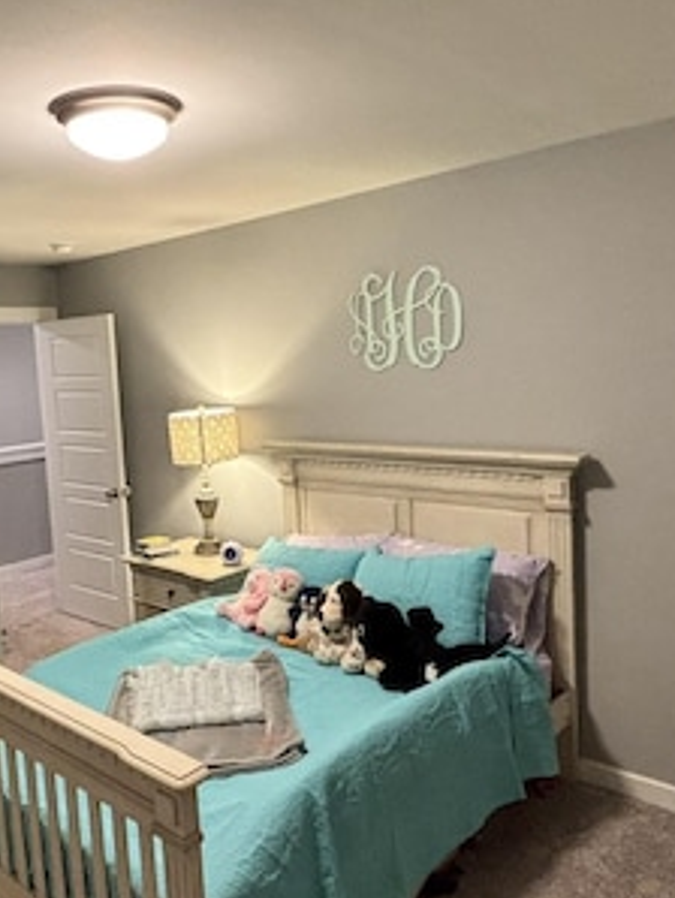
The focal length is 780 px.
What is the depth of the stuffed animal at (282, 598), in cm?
289.8
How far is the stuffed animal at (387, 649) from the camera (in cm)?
249.0
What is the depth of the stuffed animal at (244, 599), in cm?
301.4
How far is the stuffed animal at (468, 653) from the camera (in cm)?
251.6
